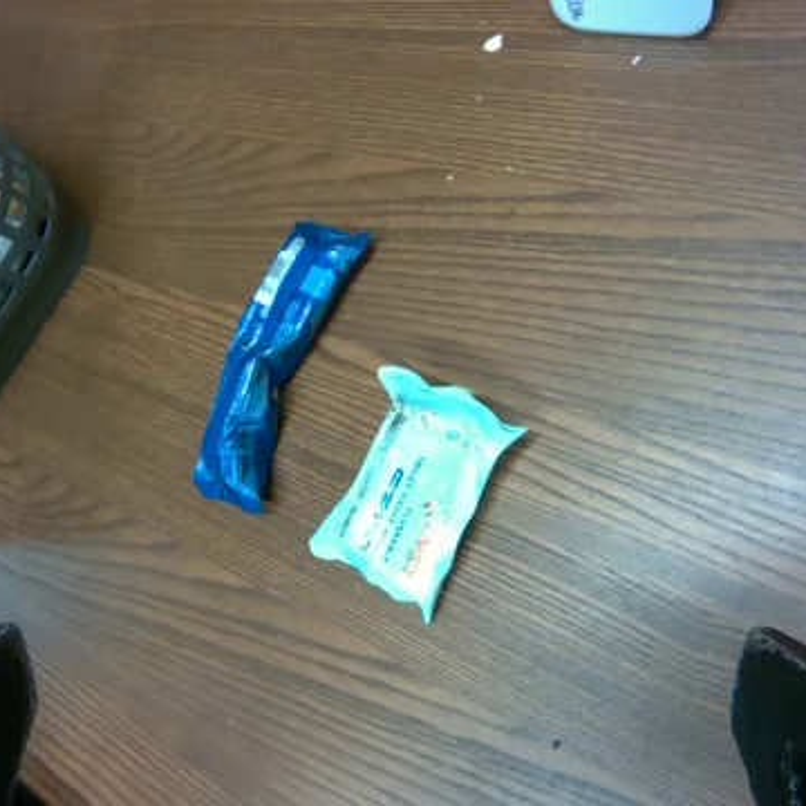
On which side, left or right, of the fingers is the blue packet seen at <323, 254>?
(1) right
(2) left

2

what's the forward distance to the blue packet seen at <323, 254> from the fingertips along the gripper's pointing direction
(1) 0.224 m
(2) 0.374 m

2

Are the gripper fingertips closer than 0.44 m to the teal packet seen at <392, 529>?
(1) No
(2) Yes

2

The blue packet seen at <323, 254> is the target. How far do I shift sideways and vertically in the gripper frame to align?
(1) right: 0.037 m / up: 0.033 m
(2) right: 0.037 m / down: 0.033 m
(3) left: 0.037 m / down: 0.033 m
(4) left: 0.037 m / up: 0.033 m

3

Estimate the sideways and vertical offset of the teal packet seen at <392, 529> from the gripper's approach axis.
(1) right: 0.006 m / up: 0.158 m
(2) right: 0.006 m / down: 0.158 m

2

